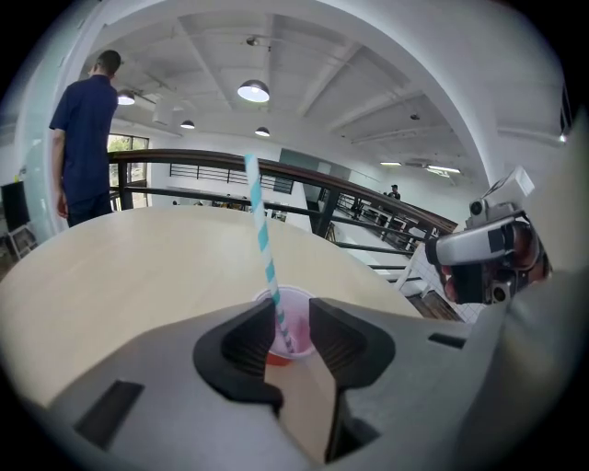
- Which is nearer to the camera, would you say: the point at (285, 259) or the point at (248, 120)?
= point at (285, 259)
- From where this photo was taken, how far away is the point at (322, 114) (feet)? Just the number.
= 14.1
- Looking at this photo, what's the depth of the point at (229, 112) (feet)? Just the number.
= 14.1
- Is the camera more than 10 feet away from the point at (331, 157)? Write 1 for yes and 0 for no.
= 1
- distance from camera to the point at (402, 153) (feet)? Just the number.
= 15.1
